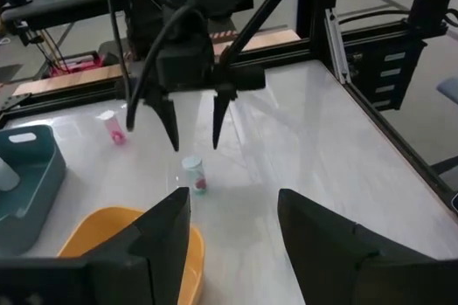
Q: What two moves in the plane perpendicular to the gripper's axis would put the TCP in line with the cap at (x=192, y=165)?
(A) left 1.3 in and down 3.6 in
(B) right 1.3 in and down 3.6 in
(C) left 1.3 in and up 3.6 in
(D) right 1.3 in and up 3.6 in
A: A
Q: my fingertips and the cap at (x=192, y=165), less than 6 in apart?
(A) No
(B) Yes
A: A
